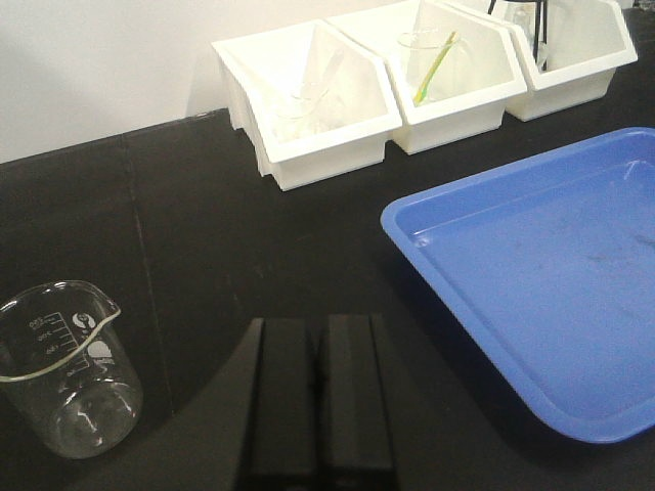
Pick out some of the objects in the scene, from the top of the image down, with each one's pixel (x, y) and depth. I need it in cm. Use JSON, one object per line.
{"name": "white plastic bin", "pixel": [588, 39], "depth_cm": 65.8}
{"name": "glass beaker", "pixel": [434, 62], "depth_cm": 61.1}
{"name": "white plastic bin", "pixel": [479, 76], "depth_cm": 62.2}
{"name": "green plastic stick", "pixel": [421, 93], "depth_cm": 65.3}
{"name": "white plastic bin", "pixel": [313, 104], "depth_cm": 67.4}
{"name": "glass beaker", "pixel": [296, 116], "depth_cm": 67.1}
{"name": "blue plastic tray", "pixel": [547, 261], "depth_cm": 44.0}
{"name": "glass beaker", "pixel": [63, 365], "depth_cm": 28.9}

